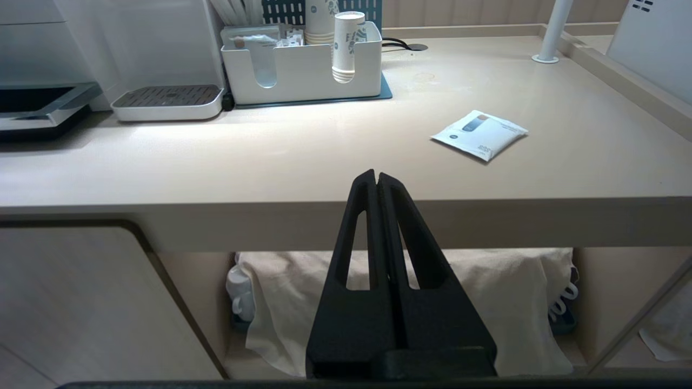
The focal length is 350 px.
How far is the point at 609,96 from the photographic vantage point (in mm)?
646

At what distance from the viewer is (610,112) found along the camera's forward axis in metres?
0.603

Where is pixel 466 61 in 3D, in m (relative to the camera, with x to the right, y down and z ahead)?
(0.275, -0.318, 0.809)

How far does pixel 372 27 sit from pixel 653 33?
19.86 inches

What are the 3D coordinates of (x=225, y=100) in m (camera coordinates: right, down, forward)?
(-0.222, -0.181, 0.643)

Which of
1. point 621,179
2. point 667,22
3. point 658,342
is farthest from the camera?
point 658,342

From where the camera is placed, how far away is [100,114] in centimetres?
65.9

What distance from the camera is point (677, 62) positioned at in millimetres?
584

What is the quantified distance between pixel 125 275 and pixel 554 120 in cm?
73.4

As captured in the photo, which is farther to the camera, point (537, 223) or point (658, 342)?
point (658, 342)

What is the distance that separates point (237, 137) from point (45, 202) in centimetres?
26.9

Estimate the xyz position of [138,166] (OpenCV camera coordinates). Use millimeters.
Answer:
(-310, -49, 521)

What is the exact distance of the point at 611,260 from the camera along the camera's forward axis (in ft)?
2.227

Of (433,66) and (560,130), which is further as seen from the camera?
(433,66)

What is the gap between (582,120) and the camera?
0.586m

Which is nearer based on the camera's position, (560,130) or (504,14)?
(560,130)

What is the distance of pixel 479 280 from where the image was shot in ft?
2.413

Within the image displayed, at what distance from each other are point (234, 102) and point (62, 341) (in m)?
0.573

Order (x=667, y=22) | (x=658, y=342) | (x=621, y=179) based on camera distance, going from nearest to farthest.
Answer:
1. (x=621, y=179)
2. (x=667, y=22)
3. (x=658, y=342)

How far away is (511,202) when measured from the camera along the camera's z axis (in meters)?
0.444

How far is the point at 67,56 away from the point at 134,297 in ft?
1.386

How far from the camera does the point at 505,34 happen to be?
37.27 inches

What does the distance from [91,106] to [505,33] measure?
3.250ft
